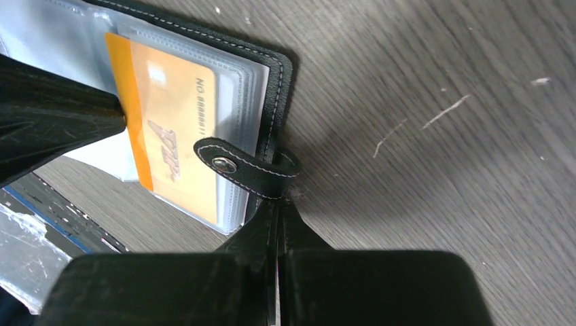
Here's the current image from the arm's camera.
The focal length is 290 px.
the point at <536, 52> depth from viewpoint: 3.1 in
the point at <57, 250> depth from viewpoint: 12.7 in
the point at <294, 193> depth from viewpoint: 5.6 in
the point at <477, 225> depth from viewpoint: 4.6 in
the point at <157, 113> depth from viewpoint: 4.9 in
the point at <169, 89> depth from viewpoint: 4.5 in
